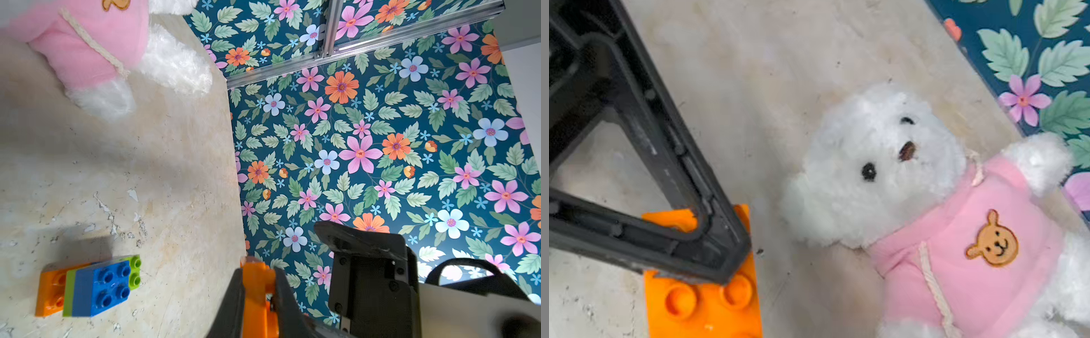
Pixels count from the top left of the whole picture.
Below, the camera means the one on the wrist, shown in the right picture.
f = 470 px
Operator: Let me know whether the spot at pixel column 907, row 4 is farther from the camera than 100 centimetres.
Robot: nope
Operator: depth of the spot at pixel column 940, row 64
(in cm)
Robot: 58 centimetres
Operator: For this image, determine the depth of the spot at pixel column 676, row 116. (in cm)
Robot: 12 centimetres
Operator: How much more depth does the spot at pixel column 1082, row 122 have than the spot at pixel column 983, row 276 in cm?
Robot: 22 centimetres
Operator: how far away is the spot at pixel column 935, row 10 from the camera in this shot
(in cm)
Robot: 66 centimetres
